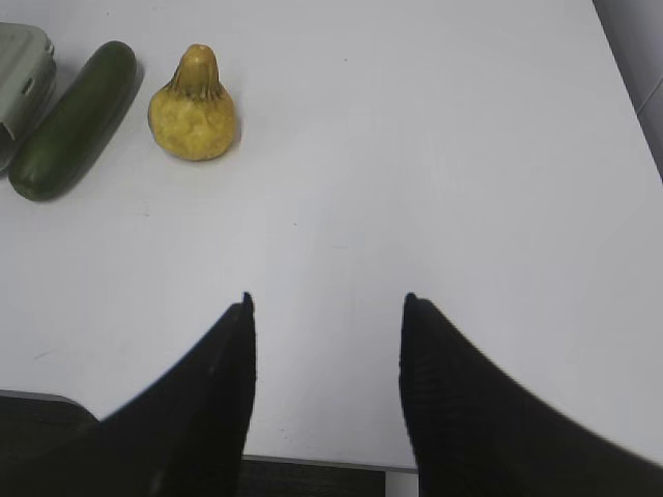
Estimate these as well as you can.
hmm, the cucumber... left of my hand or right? Left, as far as I can tell.
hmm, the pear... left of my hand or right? Left, as far as I can tell.
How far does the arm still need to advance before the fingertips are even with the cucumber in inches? 11.8 inches or so.
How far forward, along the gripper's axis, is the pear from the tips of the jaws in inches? 11.5 inches along the approach axis.
